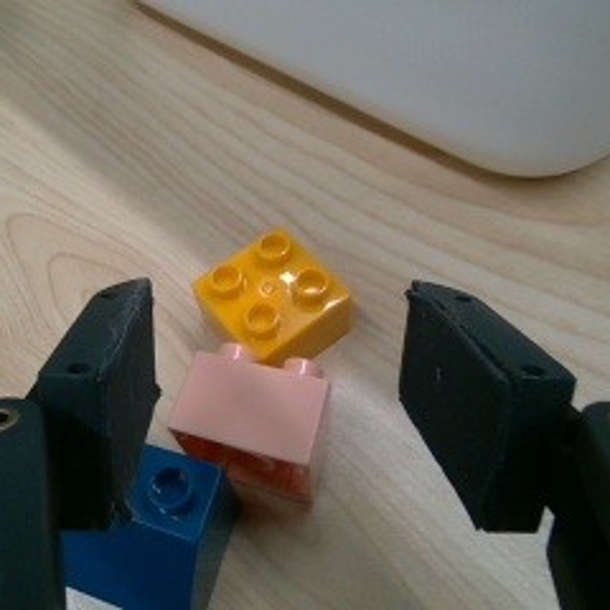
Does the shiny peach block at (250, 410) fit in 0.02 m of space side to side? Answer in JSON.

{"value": false}

